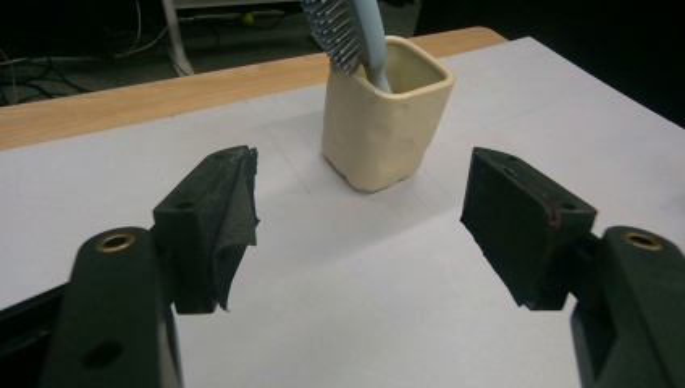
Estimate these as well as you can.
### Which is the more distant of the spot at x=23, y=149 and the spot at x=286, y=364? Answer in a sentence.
I think the spot at x=23, y=149.

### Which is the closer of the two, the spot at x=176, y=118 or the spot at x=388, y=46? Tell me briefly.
Going with the spot at x=388, y=46.

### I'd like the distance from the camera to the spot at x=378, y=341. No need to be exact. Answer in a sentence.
I'd say 24 cm.

